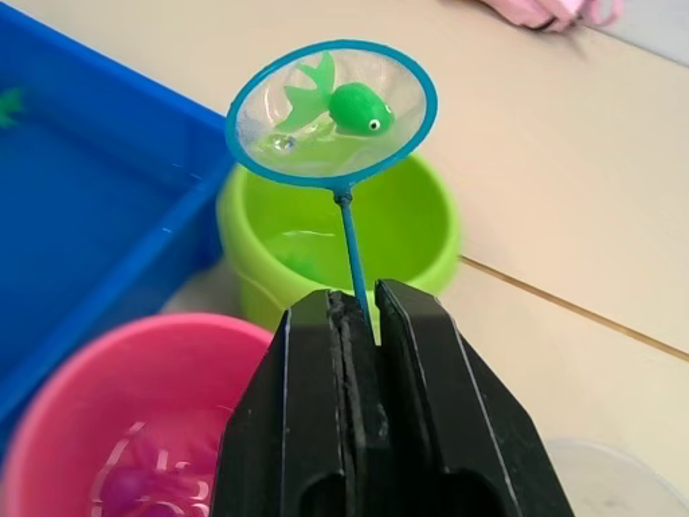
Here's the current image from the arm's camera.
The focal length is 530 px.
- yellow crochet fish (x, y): Yellow crochet fish not visible
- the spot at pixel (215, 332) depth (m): 0.19
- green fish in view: YES
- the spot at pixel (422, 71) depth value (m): 0.19
